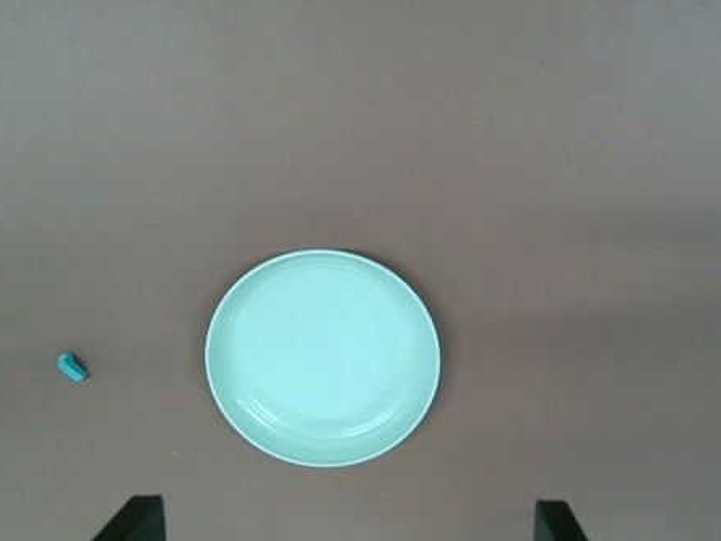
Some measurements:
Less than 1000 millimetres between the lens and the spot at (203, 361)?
yes
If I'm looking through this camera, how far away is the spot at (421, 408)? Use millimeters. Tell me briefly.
Roughly 543 millimetres.
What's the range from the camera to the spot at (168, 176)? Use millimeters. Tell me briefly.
Close to 525 millimetres.
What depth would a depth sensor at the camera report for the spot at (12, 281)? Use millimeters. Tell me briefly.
554 millimetres.
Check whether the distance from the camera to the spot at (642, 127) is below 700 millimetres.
yes
